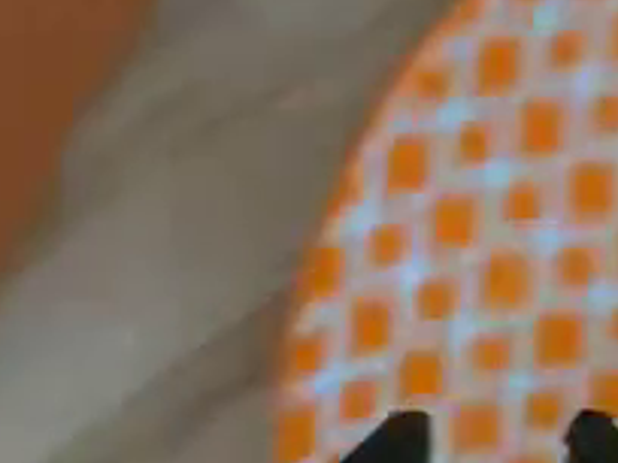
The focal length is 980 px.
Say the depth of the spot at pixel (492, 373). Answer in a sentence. The spot at pixel (492, 373) sits 193mm from the camera.
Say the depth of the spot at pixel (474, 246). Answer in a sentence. The spot at pixel (474, 246) sits 188mm from the camera.
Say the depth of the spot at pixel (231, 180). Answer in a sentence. The spot at pixel (231, 180) sits 182mm from the camera.
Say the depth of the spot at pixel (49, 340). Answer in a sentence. The spot at pixel (49, 340) sits 183mm from the camera.
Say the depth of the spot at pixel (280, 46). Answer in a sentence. The spot at pixel (280, 46) sits 178mm from the camera.
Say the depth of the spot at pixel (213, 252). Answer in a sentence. The spot at pixel (213, 252) sits 185mm from the camera.
